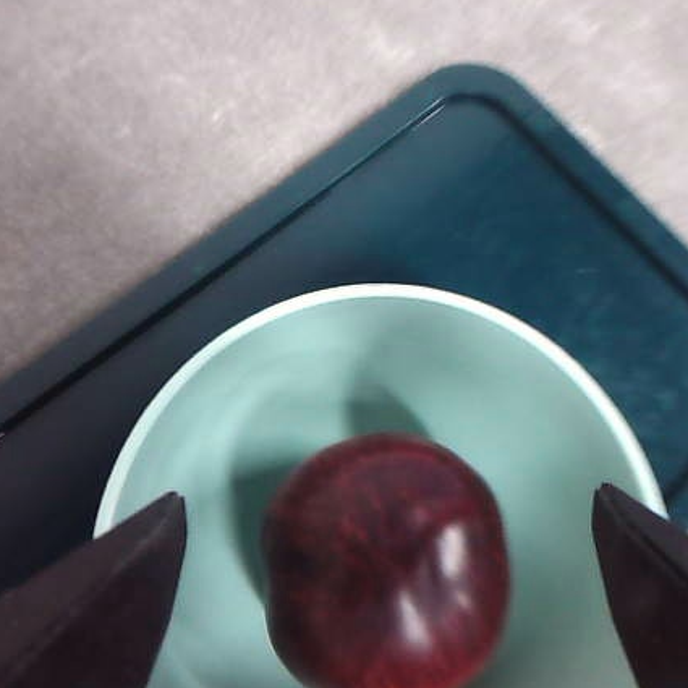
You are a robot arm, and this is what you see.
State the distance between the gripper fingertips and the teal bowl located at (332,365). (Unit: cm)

8.8

